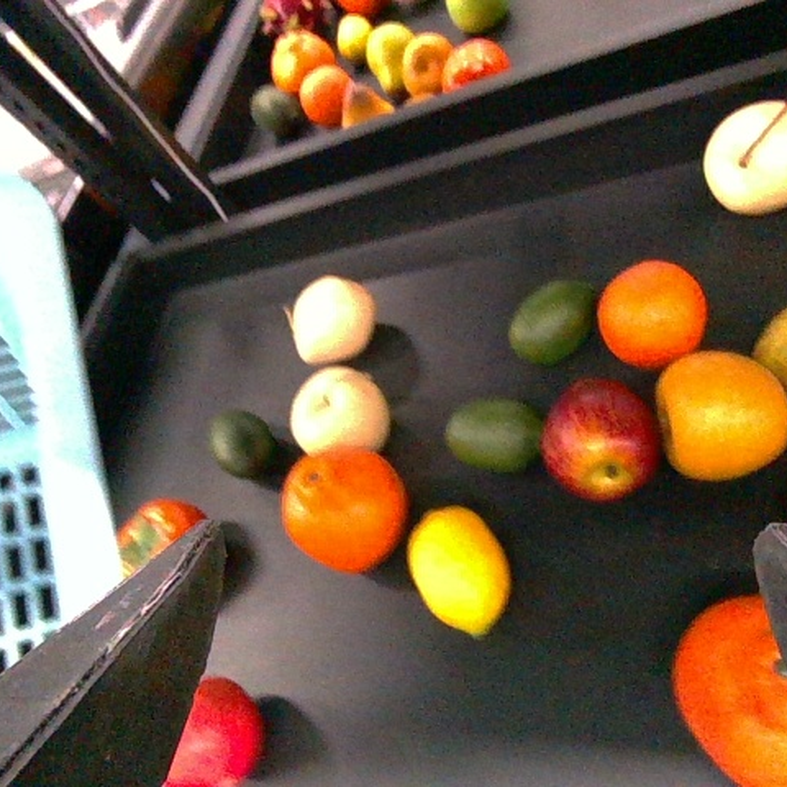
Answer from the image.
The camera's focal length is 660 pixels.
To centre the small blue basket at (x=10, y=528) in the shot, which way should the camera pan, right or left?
Left.
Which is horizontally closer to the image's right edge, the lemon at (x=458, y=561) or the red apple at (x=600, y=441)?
The red apple.
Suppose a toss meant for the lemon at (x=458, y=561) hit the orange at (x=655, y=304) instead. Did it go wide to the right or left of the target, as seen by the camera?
Right.
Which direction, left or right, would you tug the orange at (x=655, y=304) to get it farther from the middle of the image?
Right.
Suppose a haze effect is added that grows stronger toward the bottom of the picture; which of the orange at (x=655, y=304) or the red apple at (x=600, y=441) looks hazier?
The red apple.
